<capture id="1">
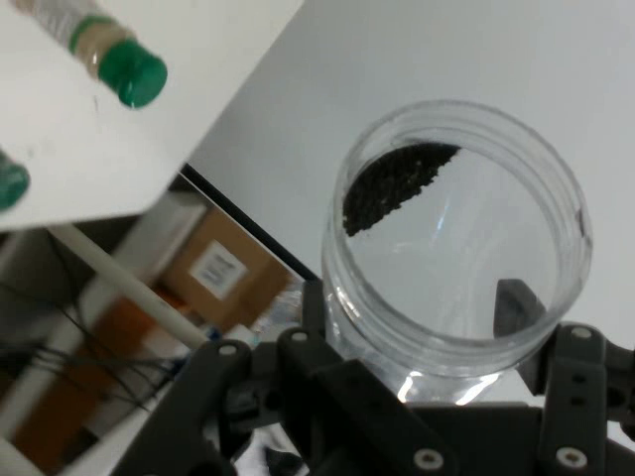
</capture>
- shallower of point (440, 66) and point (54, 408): point (440, 66)
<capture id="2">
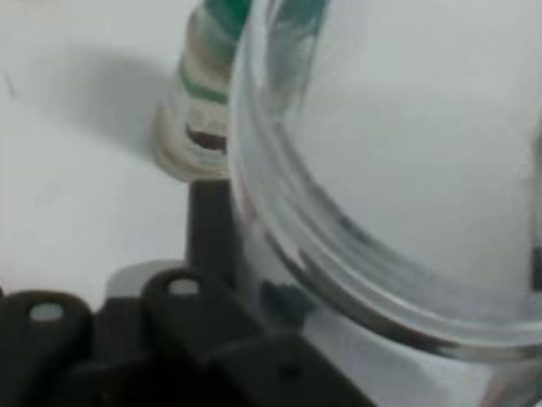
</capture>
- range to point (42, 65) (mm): 425
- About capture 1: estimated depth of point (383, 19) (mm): 860
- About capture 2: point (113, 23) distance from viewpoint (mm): 438
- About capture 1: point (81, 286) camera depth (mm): 1411
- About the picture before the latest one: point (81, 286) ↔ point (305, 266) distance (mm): 724
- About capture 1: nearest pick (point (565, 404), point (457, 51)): point (565, 404)
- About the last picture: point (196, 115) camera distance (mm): 377
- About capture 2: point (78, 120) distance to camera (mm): 420
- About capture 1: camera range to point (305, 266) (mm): 924
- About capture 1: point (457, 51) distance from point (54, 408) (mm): 1052
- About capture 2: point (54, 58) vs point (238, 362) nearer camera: point (238, 362)
